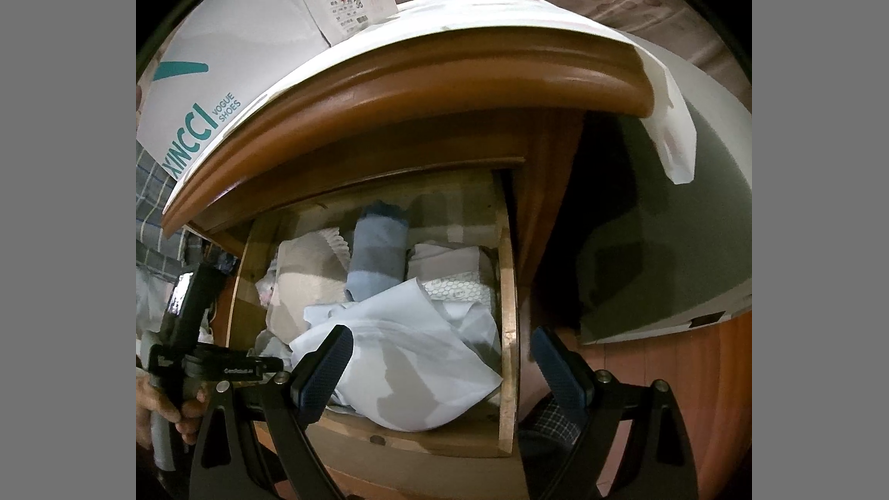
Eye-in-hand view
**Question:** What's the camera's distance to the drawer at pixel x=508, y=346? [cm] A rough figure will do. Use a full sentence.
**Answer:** In camera coordinates, the drawer at pixel x=508, y=346 has a depth of 15 cm.

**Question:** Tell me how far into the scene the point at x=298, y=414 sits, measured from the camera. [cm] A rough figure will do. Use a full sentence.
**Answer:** From where the picture was taken, the point at x=298, y=414 is about 5 cm away.

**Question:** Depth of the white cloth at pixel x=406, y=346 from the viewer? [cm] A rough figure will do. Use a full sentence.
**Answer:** The white cloth at pixel x=406, y=346 has a depth from the camera of 13 cm.

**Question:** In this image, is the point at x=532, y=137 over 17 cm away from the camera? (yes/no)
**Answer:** no

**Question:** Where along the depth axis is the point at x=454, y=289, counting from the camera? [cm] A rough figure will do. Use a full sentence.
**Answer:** The point at x=454, y=289 appears at a camera distance of 20 cm.

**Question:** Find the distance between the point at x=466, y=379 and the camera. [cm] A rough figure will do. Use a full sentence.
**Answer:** Measured from the camera, the point at x=466, y=379 is 14 cm away.

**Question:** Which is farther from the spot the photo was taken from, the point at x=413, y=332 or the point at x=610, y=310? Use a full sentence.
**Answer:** In terms of distance to the camera, between the point at x=413, y=332 and the point at x=610, y=310 the larger belongs to the point at x=610, y=310.

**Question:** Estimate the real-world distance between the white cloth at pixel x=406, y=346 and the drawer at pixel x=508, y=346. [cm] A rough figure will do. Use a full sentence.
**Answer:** distance from the white cloth at pixel x=406, y=346 to the drawer at pixel x=508, y=346 is roughly 7 cm

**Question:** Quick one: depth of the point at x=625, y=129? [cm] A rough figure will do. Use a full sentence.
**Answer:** Along the camera's viewing axis, the point at x=625, y=129 is 16 cm out.

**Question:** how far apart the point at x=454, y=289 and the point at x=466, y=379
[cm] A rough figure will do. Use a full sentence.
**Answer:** The vector from the point at x=454, y=289 to the point at x=466, y=379 has a length of 8 cm.

